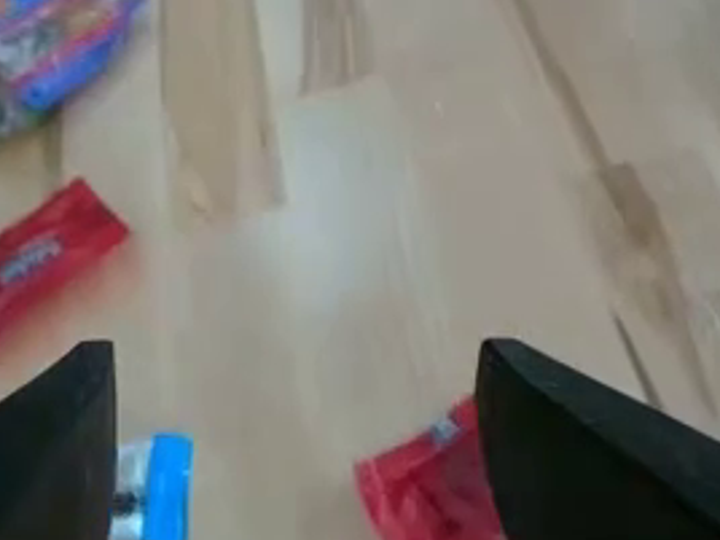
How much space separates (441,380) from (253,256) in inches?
3.06

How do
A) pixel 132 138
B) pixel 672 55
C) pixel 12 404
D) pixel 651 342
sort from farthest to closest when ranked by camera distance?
1. pixel 132 138
2. pixel 672 55
3. pixel 651 342
4. pixel 12 404

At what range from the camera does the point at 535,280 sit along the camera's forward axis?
27.3 cm

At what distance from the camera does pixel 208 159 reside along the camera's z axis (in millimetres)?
322

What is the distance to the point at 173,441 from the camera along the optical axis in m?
0.259

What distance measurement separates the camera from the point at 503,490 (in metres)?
0.102

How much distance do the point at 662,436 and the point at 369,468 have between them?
17.0 centimetres

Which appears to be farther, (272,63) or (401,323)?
(272,63)

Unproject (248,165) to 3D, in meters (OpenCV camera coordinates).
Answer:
(-0.041, -0.038, 0.316)

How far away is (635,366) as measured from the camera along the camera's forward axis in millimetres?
254

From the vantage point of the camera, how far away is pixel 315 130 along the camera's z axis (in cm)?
31.9

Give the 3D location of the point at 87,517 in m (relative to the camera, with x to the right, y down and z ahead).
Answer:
(-0.027, 0.024, 0.084)

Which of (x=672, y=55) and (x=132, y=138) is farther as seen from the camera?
(x=132, y=138)

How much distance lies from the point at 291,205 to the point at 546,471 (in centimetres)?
22.0

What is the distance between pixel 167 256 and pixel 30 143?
9.2 centimetres

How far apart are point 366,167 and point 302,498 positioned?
11.6cm

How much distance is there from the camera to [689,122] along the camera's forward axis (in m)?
0.292

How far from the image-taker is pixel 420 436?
0.252 metres

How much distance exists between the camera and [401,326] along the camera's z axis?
27.2 cm

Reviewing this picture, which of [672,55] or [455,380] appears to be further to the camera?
[672,55]

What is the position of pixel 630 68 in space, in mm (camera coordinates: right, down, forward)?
(90, -68, 308)

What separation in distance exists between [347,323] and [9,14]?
0.710 feet

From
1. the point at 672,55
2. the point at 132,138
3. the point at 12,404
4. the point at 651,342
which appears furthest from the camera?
the point at 132,138
